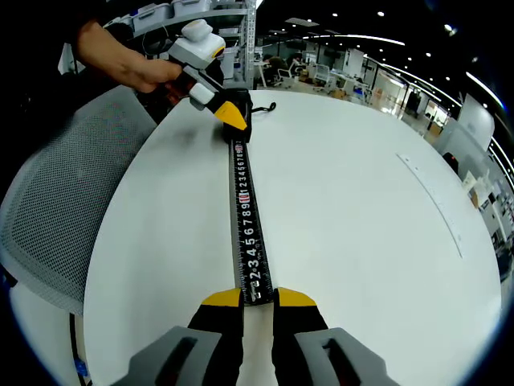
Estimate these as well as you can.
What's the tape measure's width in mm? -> 25
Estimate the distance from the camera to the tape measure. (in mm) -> 144
